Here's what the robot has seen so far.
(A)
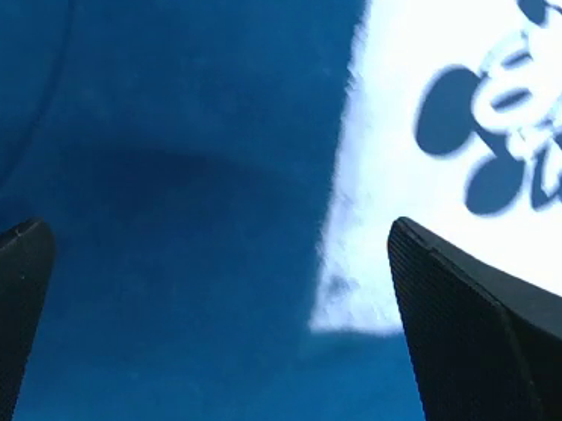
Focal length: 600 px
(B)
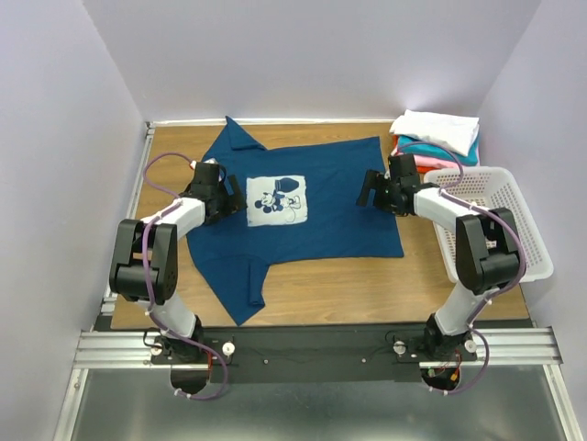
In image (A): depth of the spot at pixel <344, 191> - 187 millimeters
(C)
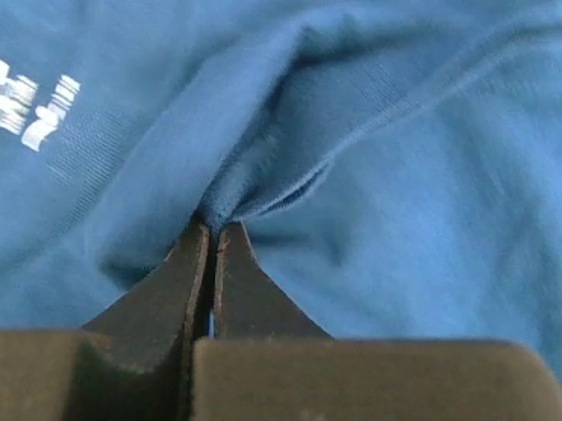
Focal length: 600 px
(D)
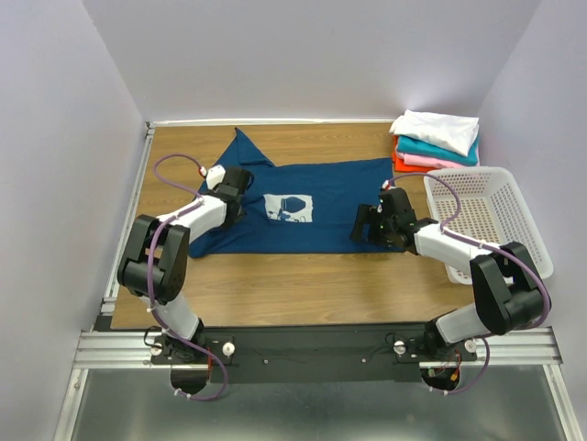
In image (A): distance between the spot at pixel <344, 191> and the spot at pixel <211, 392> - 77 millimeters
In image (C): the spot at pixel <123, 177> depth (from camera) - 153 millimeters
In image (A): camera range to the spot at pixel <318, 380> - 208 millimeters
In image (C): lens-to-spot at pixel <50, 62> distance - 146 millimeters
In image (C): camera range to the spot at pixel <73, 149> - 154 millimeters
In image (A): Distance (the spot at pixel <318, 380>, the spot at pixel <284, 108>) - 96 millimeters
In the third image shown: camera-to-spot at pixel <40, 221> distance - 160 millimeters
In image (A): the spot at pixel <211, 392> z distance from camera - 194 millimeters
